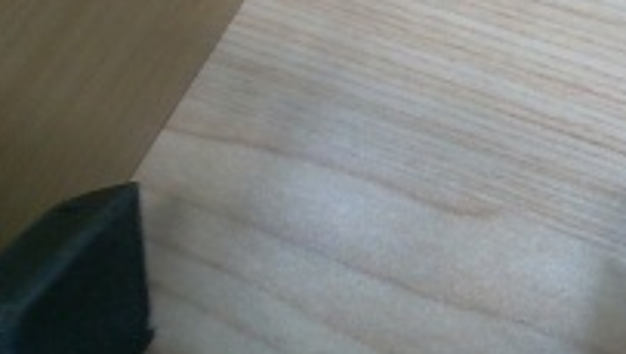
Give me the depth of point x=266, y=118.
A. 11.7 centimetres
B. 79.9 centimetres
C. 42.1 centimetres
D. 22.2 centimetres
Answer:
A
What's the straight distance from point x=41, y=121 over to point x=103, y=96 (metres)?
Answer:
0.012 metres.
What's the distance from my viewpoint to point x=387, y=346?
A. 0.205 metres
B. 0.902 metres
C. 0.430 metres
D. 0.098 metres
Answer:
D
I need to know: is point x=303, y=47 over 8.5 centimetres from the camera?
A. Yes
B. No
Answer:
A
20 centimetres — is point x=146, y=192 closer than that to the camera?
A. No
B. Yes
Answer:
B
